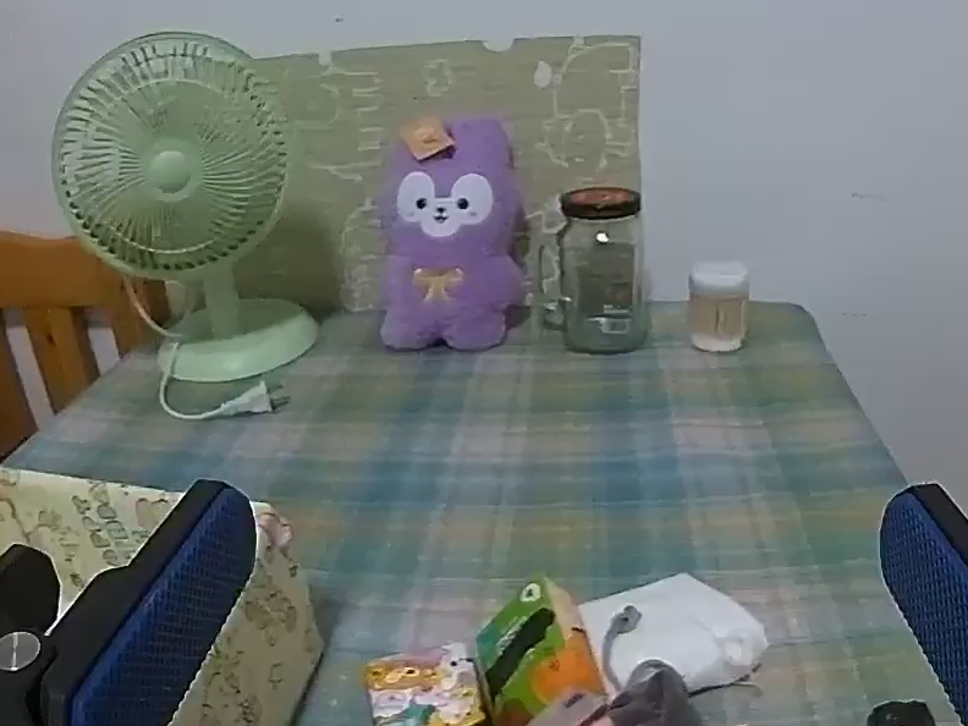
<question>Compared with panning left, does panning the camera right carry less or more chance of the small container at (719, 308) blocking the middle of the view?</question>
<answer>More</answer>
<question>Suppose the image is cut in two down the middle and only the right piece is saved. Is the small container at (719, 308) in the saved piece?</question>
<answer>Yes</answer>
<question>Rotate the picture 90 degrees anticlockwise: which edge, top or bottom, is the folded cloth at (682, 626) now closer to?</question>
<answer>Top</answer>
